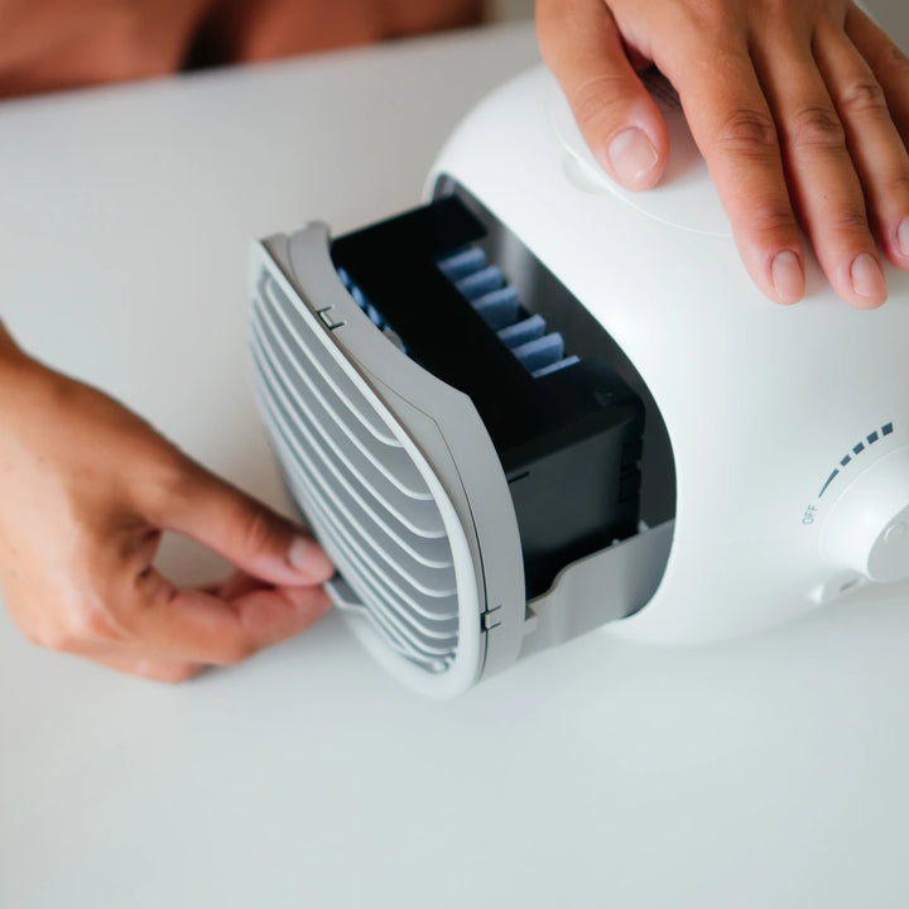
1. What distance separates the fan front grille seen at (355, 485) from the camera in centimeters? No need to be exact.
The estimated depth of the fan front grille seen at (355, 485) from the camera is 48 centimetres.
